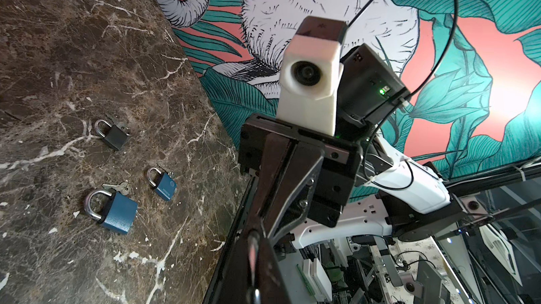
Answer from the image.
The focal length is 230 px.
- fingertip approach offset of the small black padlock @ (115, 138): 10.0 inches.
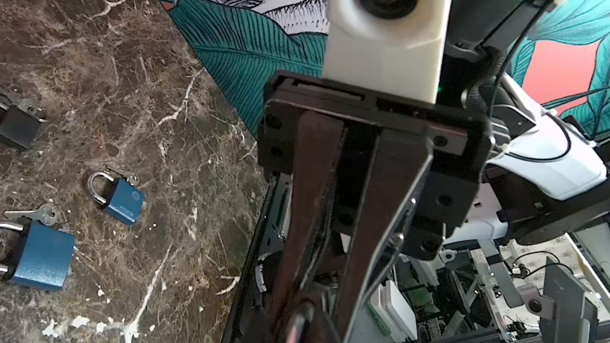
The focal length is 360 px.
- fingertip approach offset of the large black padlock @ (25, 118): 9.5 inches.
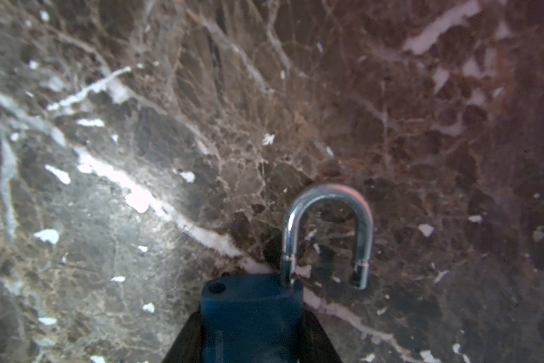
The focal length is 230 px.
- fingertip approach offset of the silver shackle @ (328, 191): 0.6 inches.
